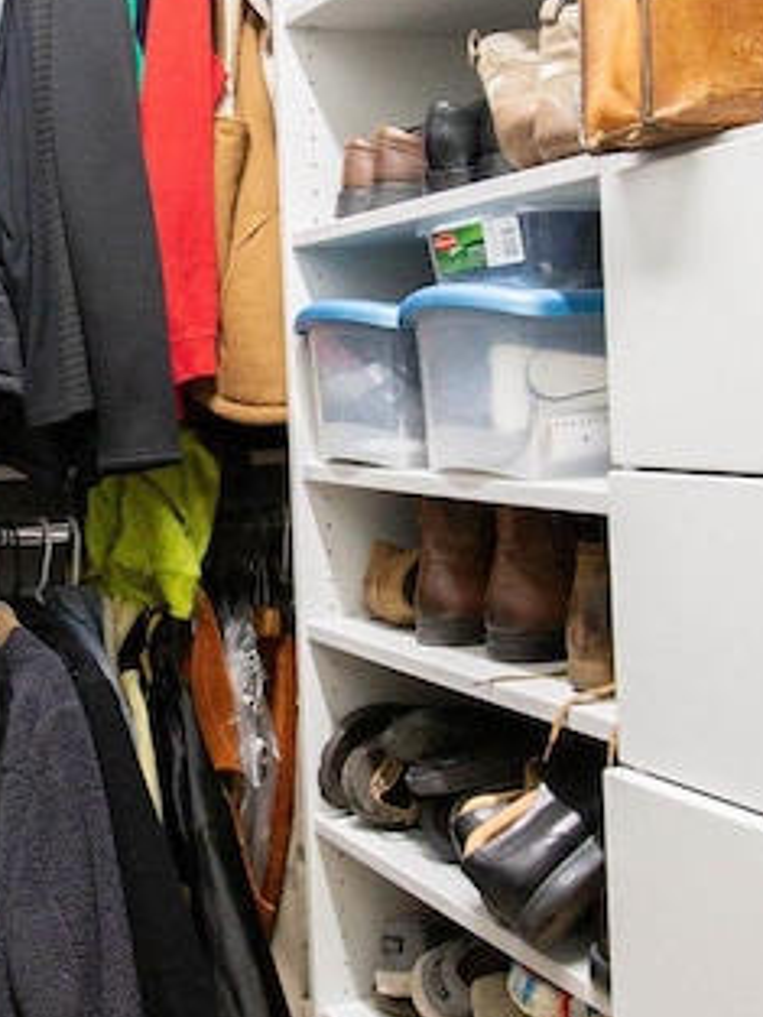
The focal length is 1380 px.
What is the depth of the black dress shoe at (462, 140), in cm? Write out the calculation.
Edge pixels: (445, 101), (466, 185)
Actual span across the line of sight ≈ 9.1 cm
Span in the image = √((466 - 445)² + (185 - 101)²) = 87 px
Distance = focal length × actual span / span in the image = 1380 × 9.1 / 87 = 144.3 cm
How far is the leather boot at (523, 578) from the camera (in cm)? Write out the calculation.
Edge pixels: (536, 511), (519, 667)
Actual span across the line of sight ≈ 15.7 cm
Span in the image = √((536 - 519)² + (667 - 511)²) = 157 px
Distance = focal length × actual span / span in the image = 1380 × 15.7 / 157 = 138.0 cm
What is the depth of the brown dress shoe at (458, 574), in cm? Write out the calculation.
Edge pixels: (455, 501), (449, 647)
Actual span across the line of sight ≈ 16.1 cm
Span in the image = √((455 - 449)² + (647 - 501)²) = 146 px
Distance = focal length × actual span / span in the image = 1380 × 16.1 / 146 = 152.2 cm
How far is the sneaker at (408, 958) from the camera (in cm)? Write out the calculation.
Edge pixels: (422, 912), (383, 1008)
Actual span across the line of sight ≈ 12.9 cm
Span in the image = √((422 - 383)² + (1008 - 912)²) = 104 px
Distance = focal length × actual span / span in the image = 1380 × 12.9 / 104 = 171.2 cm
